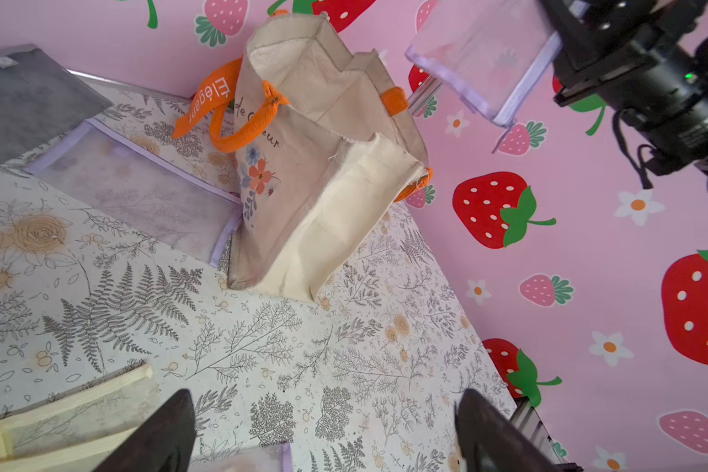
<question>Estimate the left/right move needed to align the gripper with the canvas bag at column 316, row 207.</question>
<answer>1.6 centimeters to the left</answer>
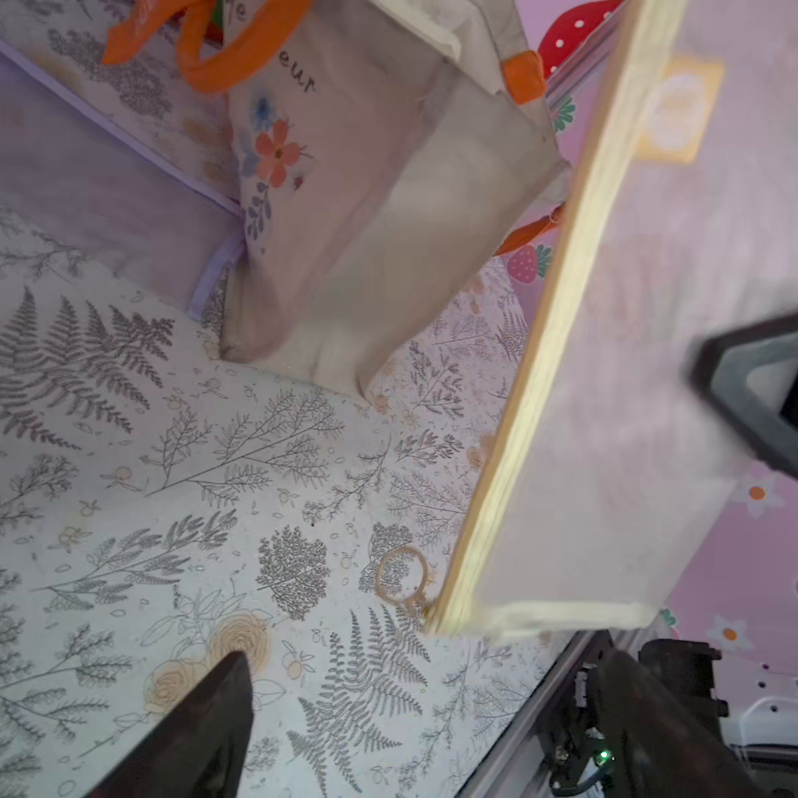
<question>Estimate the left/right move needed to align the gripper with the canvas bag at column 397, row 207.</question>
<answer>2.3 centimeters to the left</answer>
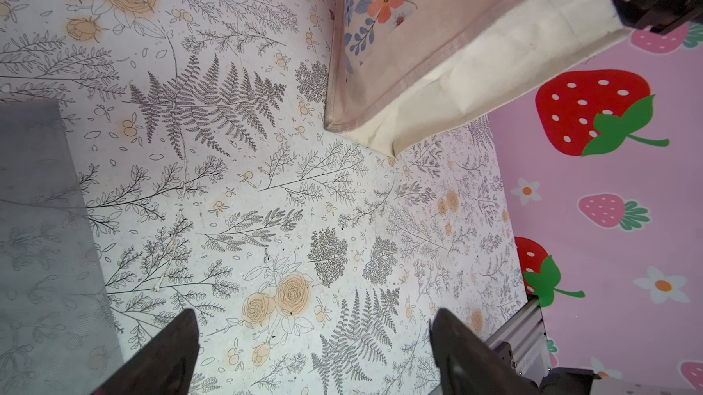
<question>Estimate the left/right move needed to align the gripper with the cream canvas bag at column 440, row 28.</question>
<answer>10.6 centimeters to the right</answer>
